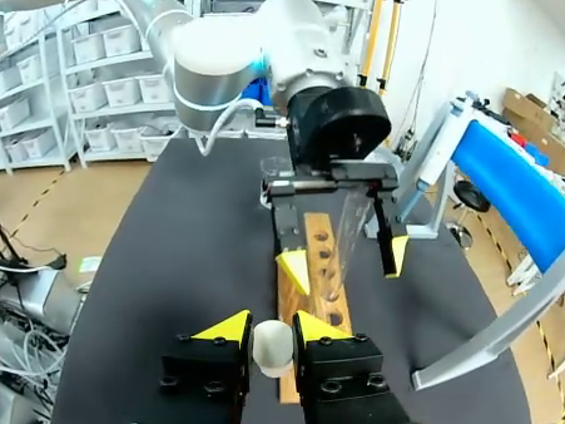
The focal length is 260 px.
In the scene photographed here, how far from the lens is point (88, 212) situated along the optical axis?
60.04 inches

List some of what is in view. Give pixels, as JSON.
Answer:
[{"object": "small white stopper", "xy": [272, 348]}]

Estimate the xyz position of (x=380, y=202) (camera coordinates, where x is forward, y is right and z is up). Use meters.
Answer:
(0.249, 0.097, 0.010)

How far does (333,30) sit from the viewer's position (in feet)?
4.539

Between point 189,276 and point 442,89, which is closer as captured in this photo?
point 189,276

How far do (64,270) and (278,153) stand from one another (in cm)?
142.6

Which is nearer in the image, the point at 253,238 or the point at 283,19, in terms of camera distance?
the point at 283,19

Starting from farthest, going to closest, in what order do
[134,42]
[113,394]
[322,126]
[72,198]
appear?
[72,198] → [134,42] → [113,394] → [322,126]

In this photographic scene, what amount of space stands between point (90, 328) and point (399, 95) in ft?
8.956

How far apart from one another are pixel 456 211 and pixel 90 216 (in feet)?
9.459

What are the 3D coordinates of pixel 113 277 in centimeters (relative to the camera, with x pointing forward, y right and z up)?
(35.0, -26.9, -10.4)

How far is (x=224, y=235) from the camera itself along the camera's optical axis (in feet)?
1.481

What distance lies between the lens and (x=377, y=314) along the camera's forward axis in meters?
0.350

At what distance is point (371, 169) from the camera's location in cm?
24.5

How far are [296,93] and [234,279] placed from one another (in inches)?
10.68

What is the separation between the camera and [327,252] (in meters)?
0.325

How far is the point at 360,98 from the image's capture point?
18.0 cm

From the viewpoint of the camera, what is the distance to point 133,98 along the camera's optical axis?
5.425ft
